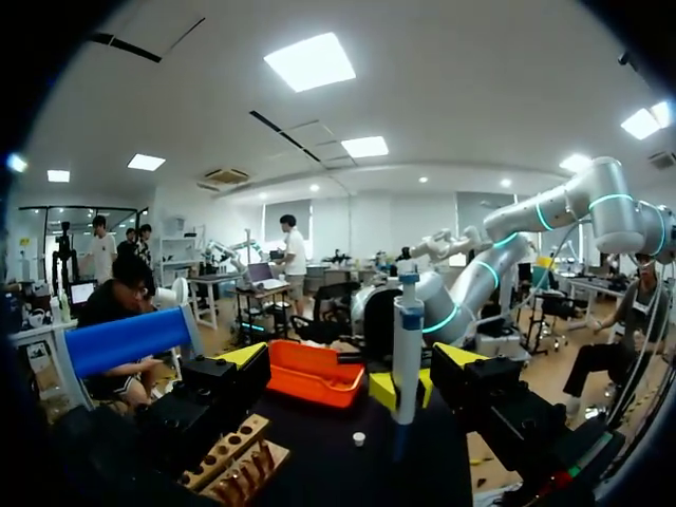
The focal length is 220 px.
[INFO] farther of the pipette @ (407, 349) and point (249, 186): Point (249, 186)
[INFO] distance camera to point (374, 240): 5.29 meters
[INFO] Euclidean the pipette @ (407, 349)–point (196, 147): 3.44 meters
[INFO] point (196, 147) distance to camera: 2.26 meters
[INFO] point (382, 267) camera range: 4.13 meters
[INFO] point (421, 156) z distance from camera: 3.29 meters
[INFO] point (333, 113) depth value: 2.07 meters
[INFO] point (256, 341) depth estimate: 2.31 meters
